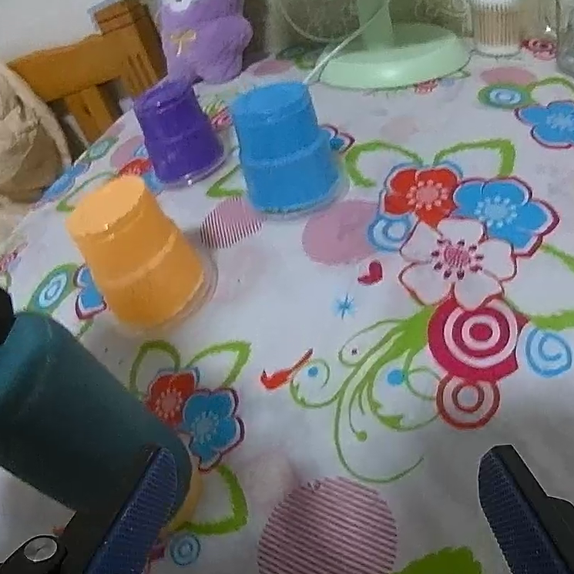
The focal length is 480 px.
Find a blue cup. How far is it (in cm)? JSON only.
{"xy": [289, 162], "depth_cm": 28.8}
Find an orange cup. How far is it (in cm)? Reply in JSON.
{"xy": [147, 270], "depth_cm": 25.1}
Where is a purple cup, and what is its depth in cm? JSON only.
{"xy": [186, 149], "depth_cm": 36.1}
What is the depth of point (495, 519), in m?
0.103
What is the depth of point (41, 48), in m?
0.643
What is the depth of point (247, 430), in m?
0.225
